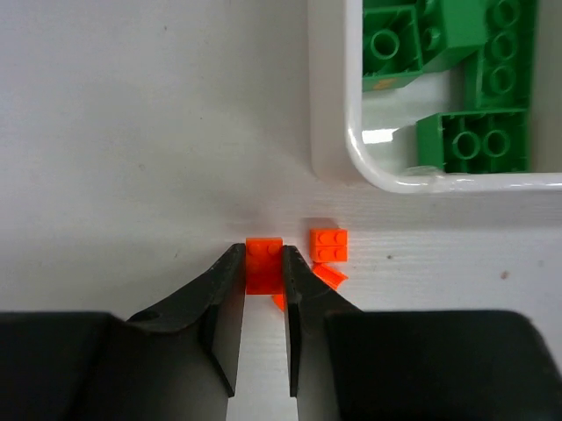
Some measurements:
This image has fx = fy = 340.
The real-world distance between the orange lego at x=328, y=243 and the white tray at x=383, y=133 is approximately 6 cm.
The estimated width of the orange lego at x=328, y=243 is 2 cm.
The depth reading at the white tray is 18 cm.
